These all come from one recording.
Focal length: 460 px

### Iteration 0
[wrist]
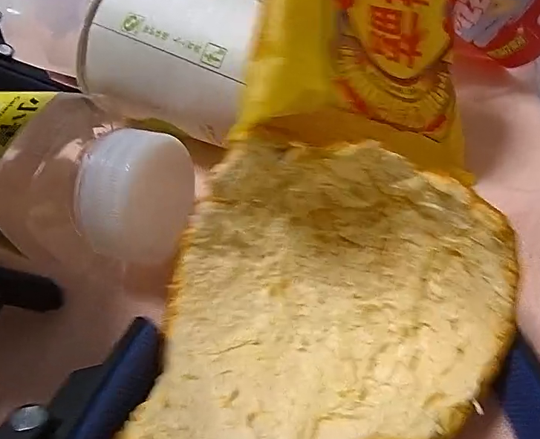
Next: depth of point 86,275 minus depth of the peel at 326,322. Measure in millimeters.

~51 mm

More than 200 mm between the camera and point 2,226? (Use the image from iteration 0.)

No

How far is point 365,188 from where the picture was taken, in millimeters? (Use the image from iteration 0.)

~104 mm


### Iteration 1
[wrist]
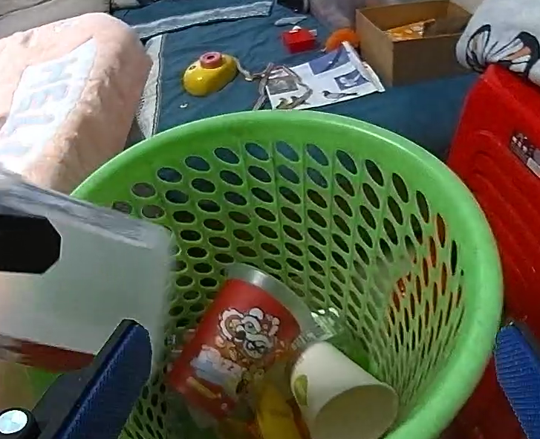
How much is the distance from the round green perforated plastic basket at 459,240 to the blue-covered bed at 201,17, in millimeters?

~1355 mm

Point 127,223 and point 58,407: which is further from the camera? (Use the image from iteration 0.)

Point 127,223

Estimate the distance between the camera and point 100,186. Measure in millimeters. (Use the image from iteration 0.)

~119 mm


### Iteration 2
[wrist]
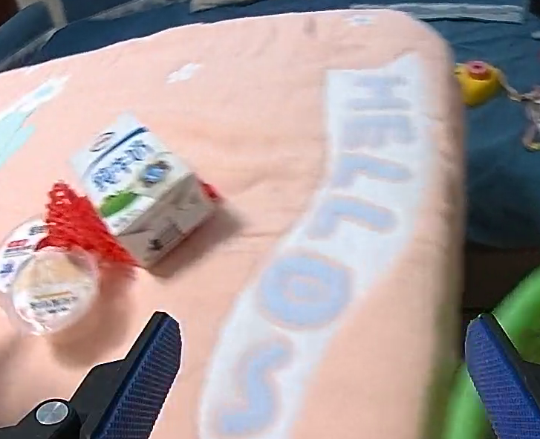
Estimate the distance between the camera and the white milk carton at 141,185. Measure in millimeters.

~288 mm

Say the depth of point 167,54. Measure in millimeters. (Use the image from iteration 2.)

~566 mm

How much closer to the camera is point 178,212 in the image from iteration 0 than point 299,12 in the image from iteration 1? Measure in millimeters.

1126 mm

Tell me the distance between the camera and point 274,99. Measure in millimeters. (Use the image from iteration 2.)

~419 mm

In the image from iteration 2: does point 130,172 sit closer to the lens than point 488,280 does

Yes

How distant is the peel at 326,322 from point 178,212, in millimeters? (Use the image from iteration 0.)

~55 mm

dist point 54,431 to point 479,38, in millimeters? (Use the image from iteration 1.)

~614 mm

